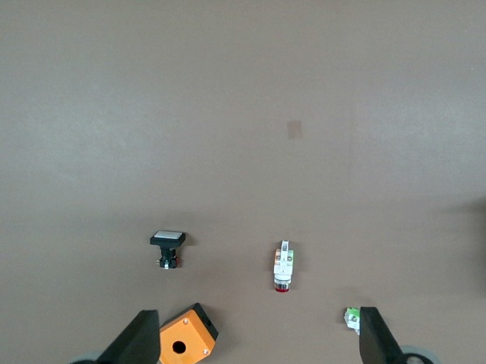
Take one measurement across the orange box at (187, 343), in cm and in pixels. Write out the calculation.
Physical span ≈ 7.7 cm
Edges: (171, 319), (198, 360)
Span in the image = √((198 − 171)² + (360 − 319)²) = 49 px
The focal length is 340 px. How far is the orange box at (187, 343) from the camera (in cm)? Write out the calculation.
Depth = focal length × physical span / span in the image = 340 × 7.7 / 49 = 53.4 cm
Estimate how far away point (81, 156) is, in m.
0.581
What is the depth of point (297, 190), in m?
0.576
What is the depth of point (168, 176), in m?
0.580
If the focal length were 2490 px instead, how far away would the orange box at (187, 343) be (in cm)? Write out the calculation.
Depth = focal length × physical span / span in the image = 2490 × 7.7 / 49 = 391.3 cm
